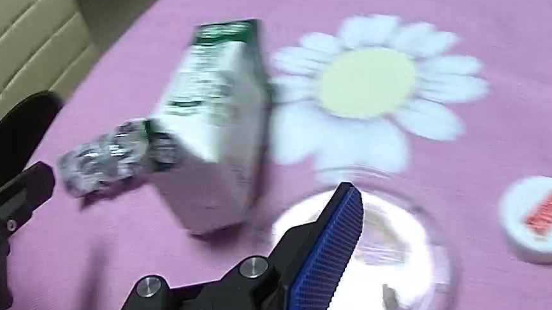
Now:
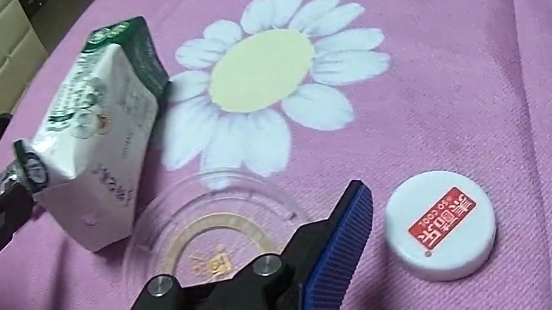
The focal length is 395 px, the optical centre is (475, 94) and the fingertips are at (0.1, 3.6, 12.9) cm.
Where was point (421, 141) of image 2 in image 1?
[522, 154]
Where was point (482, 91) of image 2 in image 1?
out of view
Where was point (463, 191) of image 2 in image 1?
out of view
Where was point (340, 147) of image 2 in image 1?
[453, 155]
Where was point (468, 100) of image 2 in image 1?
out of view
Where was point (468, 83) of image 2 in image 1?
out of view
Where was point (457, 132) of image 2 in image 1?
[551, 148]
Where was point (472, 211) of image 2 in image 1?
out of view
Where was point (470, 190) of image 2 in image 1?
out of view
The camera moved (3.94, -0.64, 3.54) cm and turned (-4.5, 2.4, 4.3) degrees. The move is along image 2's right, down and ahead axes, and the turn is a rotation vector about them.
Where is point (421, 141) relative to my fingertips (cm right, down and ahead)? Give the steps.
In image 1: (522, 154)
Lens distortion: small
Without the rotation = (522, 154) rotated by (4.5, -2.4, -4.3) degrees = (508, 119)
Parallax in x = 508 - 421 = 87 px
Pixels from centre = 508 - 475 = 33 px
Depth = (focal length * move right - pixels from centre * move ahead) / parallax = (395 * 3.94 - 33 * 3.54) / 87 = (1556.3 - 116.82) / 87 = 1439.48 / 87 = 16.5 cm
Right of the camera = (x - centre x) * depth / focal length = (421 - 475) * 16.5 / 395 = -2.3 cm
Down from the camera = (y - centre y) * depth / focal length = (141 - 94) * 16.5 / 395 = 2.0 cm
Offset = (right, down, depth) - fingertips = (-2.3, 2.0, 16.5) - (0.1, 3.6, 12.9) = (-2.4, -1.6, 3.6) cm
Between the fingers? no
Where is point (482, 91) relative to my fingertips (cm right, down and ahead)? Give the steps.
In image 1: out of view, so can't triangulate
Depth ≈ 18.2 cm
Right of the camera = (x - centre x) * depth / focal length = (482 - 475) * 18.2 / 395 = 0.3 cm
Down from the camera = (y - centre y) * depth / focal length = (91 - 94) * 18.2 / 395 = -0.1 cm
Offset = (right, down, depth) - fingertips = (0.3, -0.1, 18.2) - (0.1, 3.6, 12.9) = (0.2, -3.7, 5.3) cm
Between the fingers? no
